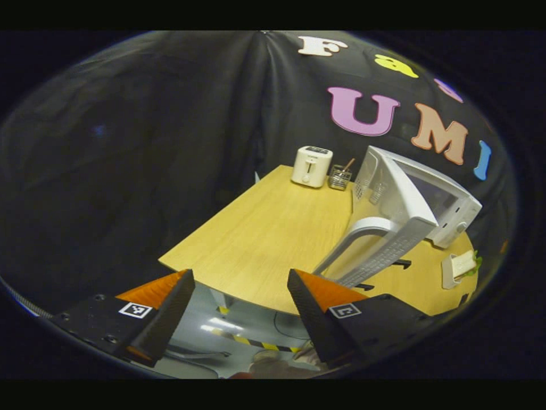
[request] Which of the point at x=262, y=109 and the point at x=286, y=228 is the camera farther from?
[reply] For the point at x=262, y=109 versus the point at x=286, y=228, the deeper object is the point at x=262, y=109.
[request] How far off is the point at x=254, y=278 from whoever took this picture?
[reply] Looking through the camera, the point at x=254, y=278 is about 0.29 meters away.
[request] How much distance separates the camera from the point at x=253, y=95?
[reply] The point at x=253, y=95 sits 0.64 meters from the camera.
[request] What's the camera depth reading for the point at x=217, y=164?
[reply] The estimated depth of the point at x=217, y=164 from the camera is 0.58 meters.
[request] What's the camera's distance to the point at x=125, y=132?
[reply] Relative to the camera, the point at x=125, y=132 sits at a depth of 0.26 meters.
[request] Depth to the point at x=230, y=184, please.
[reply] Judging by eye, the point at x=230, y=184 is 0.75 meters from the camera.
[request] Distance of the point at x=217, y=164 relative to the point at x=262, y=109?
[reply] Measured in 3D, the distance from the point at x=262, y=109 to the point at x=217, y=164 is 0.42 meters.
